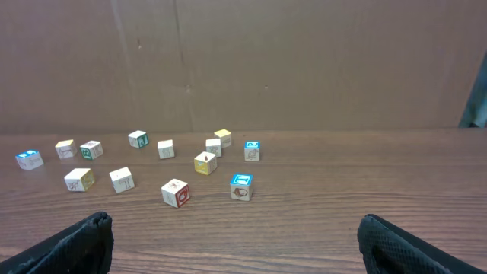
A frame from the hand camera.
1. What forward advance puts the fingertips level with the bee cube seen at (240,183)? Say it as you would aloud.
twenty-five centimetres
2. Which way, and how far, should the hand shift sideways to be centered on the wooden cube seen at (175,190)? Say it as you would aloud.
ten centimetres to the left
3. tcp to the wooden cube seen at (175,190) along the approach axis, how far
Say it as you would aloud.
twenty-four centimetres
